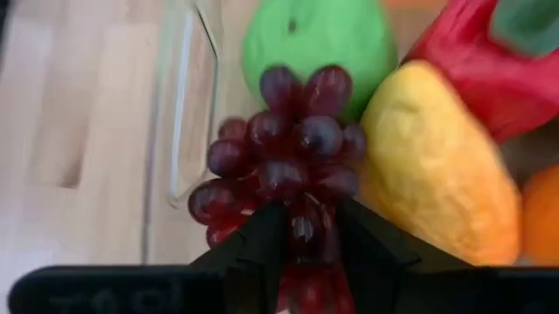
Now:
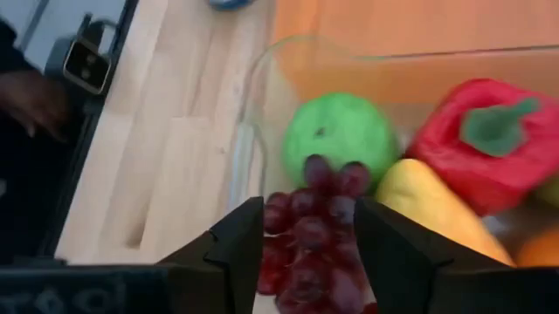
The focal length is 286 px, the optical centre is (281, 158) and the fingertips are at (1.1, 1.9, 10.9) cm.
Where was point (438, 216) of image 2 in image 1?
[447, 139]
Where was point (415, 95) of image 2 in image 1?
out of view
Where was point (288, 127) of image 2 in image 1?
[253, 21]
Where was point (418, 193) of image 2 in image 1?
[424, 108]
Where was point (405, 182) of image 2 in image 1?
[407, 94]
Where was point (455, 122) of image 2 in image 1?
[482, 9]
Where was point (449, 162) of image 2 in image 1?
[468, 67]
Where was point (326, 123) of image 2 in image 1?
[301, 10]
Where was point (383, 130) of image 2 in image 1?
[380, 22]
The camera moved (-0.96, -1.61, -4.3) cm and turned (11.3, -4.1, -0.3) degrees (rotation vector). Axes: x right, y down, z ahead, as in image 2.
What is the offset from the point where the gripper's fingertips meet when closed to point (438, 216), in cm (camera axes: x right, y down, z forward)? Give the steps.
In image 1: (447, 139)
Lens distortion: small
With the camera's turn undone = (447, 139) rotated by (-11.3, 4.1, 0.3) degrees = (477, 197)
Shift in x = 477 − 438 = 39 px
Pixels from centre = 477 − 281 = 196 px
Depth = (focal length × move right − pixels from centre × move ahead) / shift = (286 × (-0.96) − 196 × (-4.3)) / 39 = (-274.56 − (-842.8)) / 39 = 568.24 / 39 = 14.6 cm
Right of the camera = (x − centre x) × depth / focal length = (438 − 281) × 14.6 / 286 = 8.0 cm
Down from the camera = (y − centre y) × depth / focal length = (216 − 158) × 14.6 / 286 = 3.0 cm
Offset = (right, down, depth) − fingertips = (8.0, 3.0, 14.6) − (1.1, 1.9, 10.9) = (6.9, 1.1, 3.7) cm
If I closed now, would that point be between the fingertips? no
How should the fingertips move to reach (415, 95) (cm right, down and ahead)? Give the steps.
In image 1: out of view, so can't triangulate
Depth by eye ≈ 21.9 cm
Right of the camera = (x − centre x) × depth / focal length = (415 − 281) × 21.9 / 286 = 10.3 cm
Down from the camera = (y − centre y) × depth / focal length = (95 − 158) × 21.9 / 286 = -4.8 cm
Offset = (right, down, depth) − fingertips = (10.3, -4.8, 21.9) − (1.1, 1.9, 10.9) = (9.2, -6.7, 11.0) cm
If I closed now, would that point be between the fingertips? no
